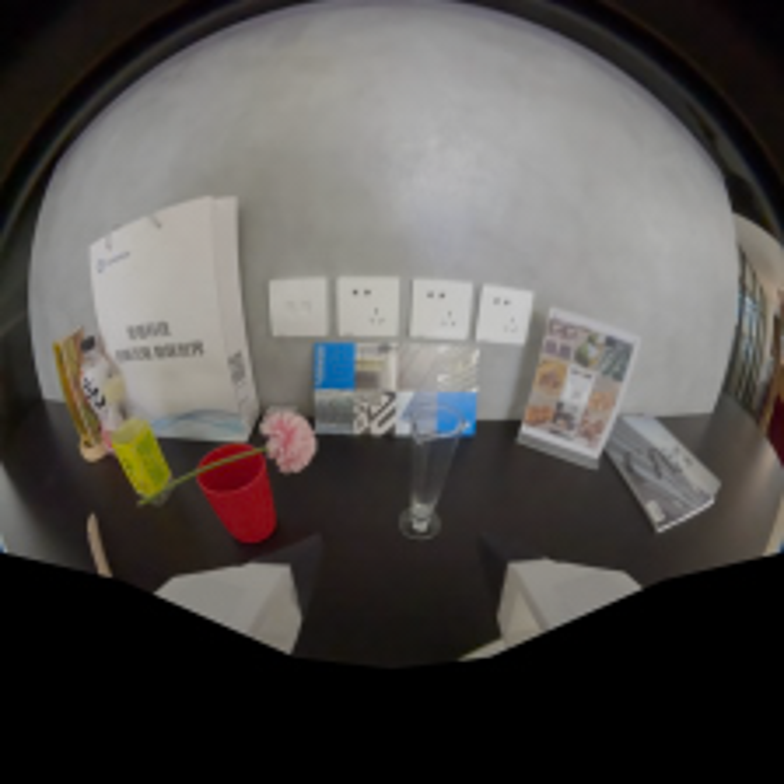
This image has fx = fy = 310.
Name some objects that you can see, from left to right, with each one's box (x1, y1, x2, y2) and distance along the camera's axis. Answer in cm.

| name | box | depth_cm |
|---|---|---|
| white paper bag | [91, 196, 259, 441] | 28.5 |
| yellow cup | [112, 420, 172, 497] | 25.3 |
| red plastic cup | [196, 444, 276, 542] | 23.3 |
| pink carnation flower | [259, 413, 315, 472] | 27.6 |
| white wall socket | [270, 276, 329, 336] | 40.5 |
| white wall socket | [336, 276, 399, 336] | 41.1 |
| clear glass vase | [399, 402, 466, 539] | 24.0 |
| white wall socket | [410, 280, 472, 340] | 41.6 |
| white wall socket | [476, 287, 532, 346] | 42.0 |

